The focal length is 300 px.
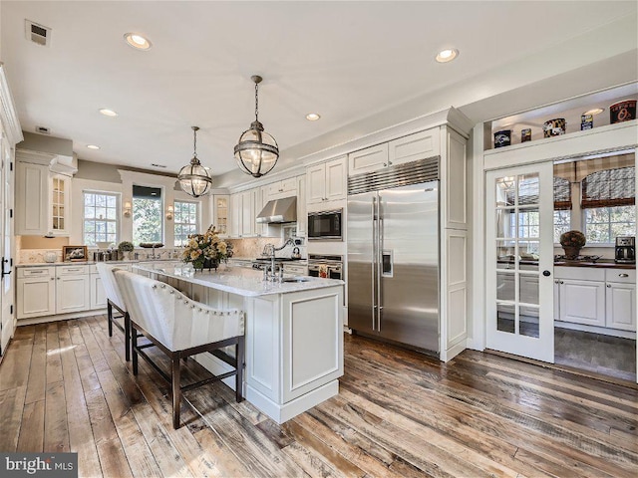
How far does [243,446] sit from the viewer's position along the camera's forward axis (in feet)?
6.04

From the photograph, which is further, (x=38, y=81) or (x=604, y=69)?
(x=38, y=81)

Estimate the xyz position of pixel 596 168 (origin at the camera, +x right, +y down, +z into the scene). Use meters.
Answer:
(4.30, -1.09, 4.68)

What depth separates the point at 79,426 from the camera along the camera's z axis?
2.05 m

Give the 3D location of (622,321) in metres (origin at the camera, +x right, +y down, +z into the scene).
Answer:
(3.84, 1.04, 3.82)

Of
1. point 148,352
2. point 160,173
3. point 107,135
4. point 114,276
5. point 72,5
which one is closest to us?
point 72,5

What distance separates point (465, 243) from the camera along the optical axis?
3.49m

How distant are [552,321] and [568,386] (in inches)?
26.9

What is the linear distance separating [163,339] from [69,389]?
4.11ft

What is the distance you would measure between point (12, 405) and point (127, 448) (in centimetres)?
129

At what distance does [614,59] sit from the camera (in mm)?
2244

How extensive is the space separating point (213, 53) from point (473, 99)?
242 cm

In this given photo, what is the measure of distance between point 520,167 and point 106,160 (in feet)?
22.8

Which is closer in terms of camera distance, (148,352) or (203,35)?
(203,35)

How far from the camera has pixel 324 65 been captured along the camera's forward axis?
274cm

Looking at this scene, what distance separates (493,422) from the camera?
208cm

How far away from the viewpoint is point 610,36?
2223 millimetres

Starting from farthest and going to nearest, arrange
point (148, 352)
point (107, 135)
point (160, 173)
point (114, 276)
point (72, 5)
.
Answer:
point (160, 173) → point (107, 135) → point (148, 352) → point (114, 276) → point (72, 5)

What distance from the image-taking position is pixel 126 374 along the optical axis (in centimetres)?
287

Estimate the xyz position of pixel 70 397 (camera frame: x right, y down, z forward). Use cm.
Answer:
(-201, 129, 245)

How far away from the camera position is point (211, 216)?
746 cm

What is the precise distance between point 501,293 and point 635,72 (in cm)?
221

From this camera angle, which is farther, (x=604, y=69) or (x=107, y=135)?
(x=107, y=135)
